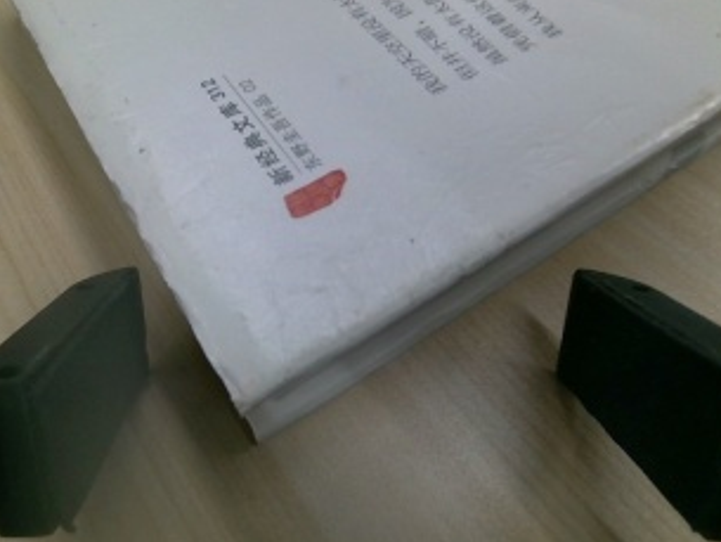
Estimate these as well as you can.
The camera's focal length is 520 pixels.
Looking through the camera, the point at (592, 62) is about 104 mm away.
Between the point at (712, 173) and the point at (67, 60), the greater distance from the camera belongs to the point at (712, 173).
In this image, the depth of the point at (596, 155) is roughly 94 mm.
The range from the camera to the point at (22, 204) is 114 mm.
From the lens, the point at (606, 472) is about 99 mm away.
